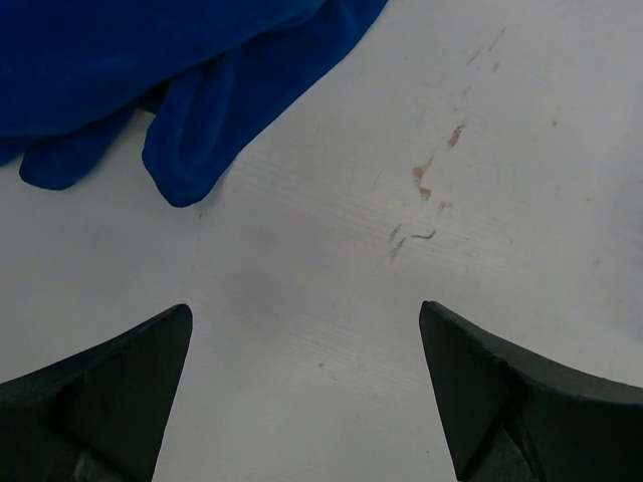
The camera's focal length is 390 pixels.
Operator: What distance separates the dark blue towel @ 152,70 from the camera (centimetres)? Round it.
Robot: approximately 18 centimetres
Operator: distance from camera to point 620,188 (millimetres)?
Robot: approximately 265 millimetres
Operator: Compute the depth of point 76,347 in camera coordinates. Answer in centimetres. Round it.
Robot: approximately 24 centimetres
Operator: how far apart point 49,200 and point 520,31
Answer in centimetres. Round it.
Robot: approximately 31 centimetres
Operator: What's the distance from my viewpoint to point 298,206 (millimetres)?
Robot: approximately 246 millimetres
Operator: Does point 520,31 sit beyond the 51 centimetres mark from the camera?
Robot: no
